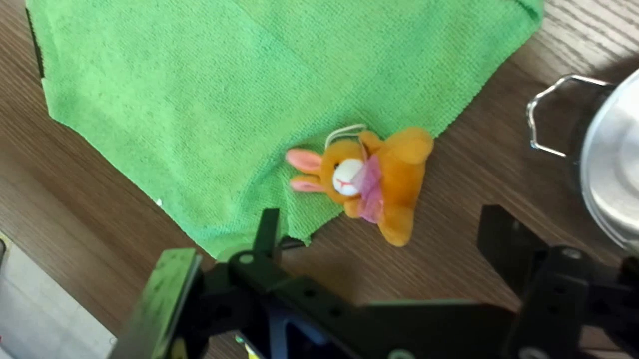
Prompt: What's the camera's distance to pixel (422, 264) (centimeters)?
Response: Approximately 22.8 cm

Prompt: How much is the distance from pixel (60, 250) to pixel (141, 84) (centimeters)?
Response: Approximately 17.6 cm

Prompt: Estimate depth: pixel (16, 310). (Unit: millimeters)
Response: Approximately 1505 mm

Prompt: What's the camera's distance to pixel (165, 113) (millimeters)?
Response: Approximately 261 mm

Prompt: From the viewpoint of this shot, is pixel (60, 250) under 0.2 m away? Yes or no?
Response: No

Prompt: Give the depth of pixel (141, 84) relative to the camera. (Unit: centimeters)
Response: Approximately 26.1 cm

